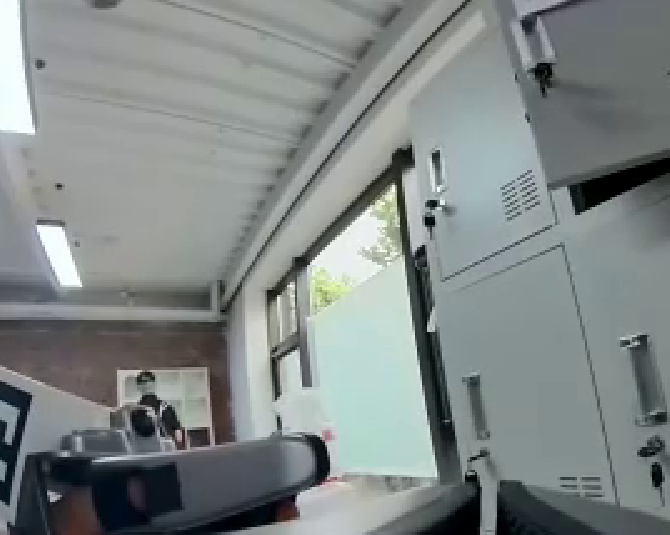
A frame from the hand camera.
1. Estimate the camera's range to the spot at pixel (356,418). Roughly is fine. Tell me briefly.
267 cm or so.
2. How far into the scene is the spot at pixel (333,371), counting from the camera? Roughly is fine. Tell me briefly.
Maybe 301 cm.
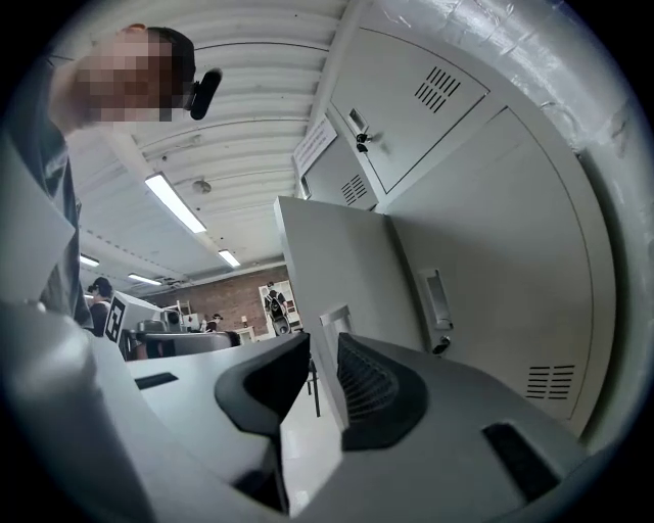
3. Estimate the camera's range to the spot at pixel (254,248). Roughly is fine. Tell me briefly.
416 cm or so.
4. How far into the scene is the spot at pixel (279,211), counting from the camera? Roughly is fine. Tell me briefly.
Maybe 17 cm.
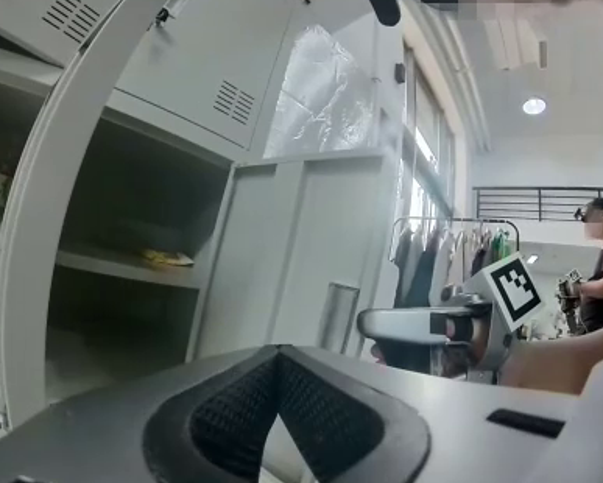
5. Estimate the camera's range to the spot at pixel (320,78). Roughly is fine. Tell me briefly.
60 cm or so.
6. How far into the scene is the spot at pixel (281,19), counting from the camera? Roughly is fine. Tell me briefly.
Maybe 40 cm.
